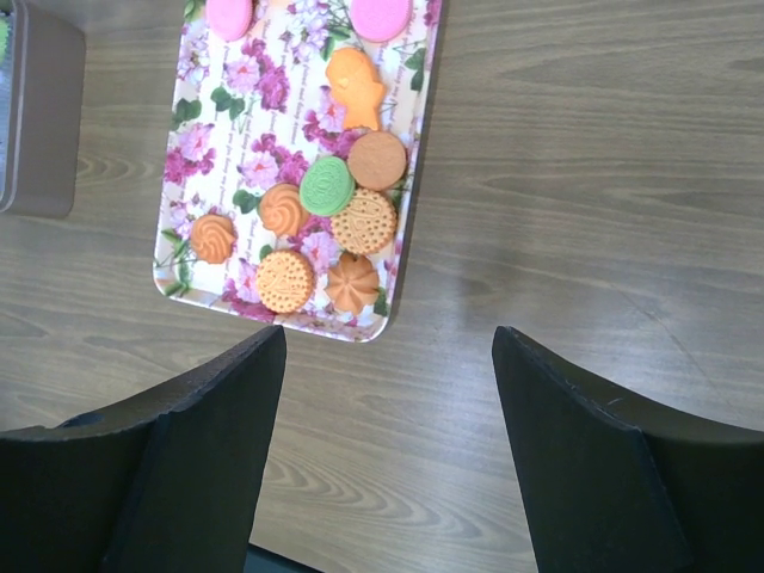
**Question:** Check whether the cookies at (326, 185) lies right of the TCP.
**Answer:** no

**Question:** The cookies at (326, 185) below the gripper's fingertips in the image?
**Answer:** no

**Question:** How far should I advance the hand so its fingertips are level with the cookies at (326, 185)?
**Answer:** ~18.6 cm

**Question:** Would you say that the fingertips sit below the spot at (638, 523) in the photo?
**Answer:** no

